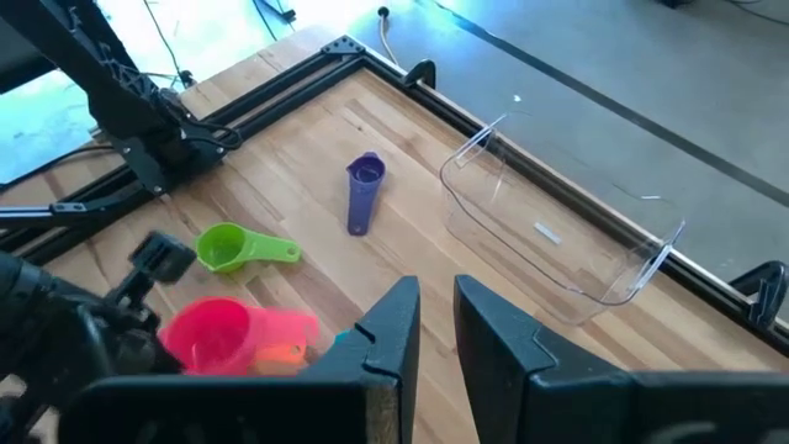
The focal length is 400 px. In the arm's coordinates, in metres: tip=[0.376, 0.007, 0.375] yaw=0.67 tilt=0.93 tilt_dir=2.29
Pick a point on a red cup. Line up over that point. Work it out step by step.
Red cup: at (220, 332)
Spot straight below the gripper: (434, 431)
Error right in the picture ~ -0.248 m
Error up in the picture ~ 0.101 m
Picture right, in the arm's axes = (cos(yaw), sin(yaw)) = (cos(0.67), sin(0.67)) = (0.784, 0.621)
Picture up, in the arm's axes = (-sin(yaw), cos(yaw)) = (-0.621, 0.784)
Move = error right * picture right + error up * picture up = -0.248 * (0.784, 0.621) + 0.101 * (-0.621, 0.784) = (-0.257, -0.075) m
Goal = tip + move = (0.376, 0.007) + (-0.257, -0.075) = (0.119, -0.068) m
Length of the move = sqrt((-0.257)**2 + (-0.075)**2) = 0.268 m
Lined up already (within 0.02 m)? 0.268 >= 0.02, so no
